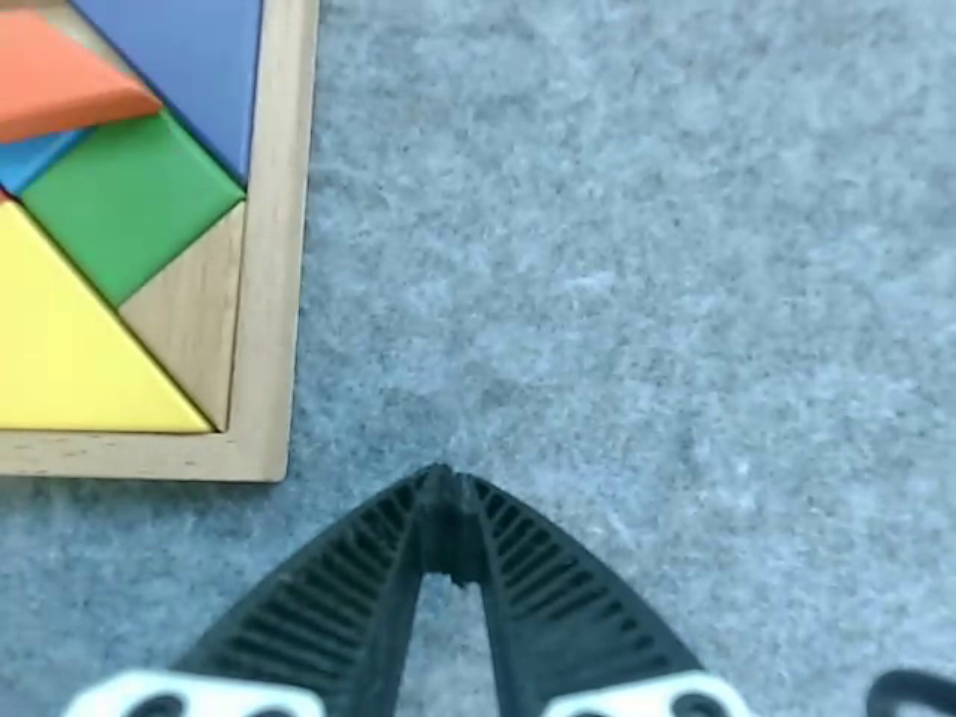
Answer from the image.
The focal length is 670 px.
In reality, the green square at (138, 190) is 4 cm wide.
